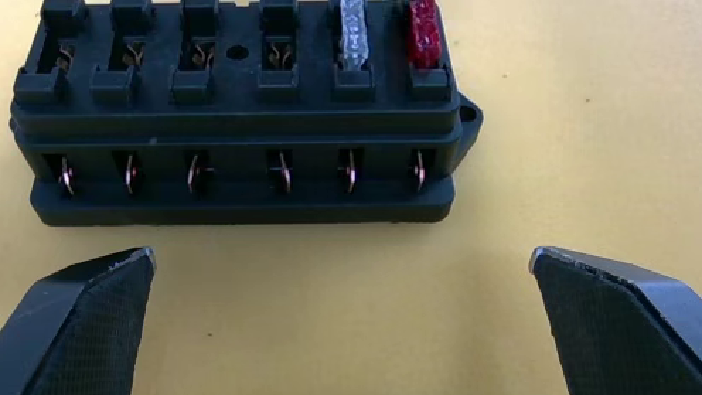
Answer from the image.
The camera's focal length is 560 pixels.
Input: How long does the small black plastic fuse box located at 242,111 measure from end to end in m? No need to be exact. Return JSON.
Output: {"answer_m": 0.10}
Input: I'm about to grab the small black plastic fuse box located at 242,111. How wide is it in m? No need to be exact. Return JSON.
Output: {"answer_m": 0.05}
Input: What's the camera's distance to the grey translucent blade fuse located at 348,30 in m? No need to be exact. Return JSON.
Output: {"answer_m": 0.12}
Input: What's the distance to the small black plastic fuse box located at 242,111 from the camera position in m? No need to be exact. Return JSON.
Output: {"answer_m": 0.11}
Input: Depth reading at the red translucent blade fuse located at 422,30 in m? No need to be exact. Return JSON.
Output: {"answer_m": 0.12}
